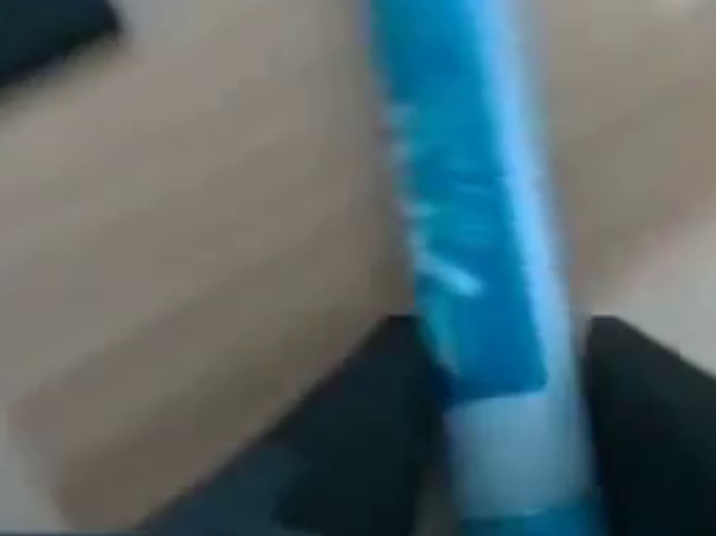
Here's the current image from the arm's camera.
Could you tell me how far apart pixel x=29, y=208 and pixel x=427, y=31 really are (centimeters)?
5.0 centimeters
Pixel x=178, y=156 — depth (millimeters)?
106 millimeters
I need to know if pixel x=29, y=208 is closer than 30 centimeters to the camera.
Yes
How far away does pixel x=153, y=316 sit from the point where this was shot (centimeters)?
10.2 centimeters
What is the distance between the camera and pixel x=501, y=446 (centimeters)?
8.7 centimeters
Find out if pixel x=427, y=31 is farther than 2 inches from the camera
Yes
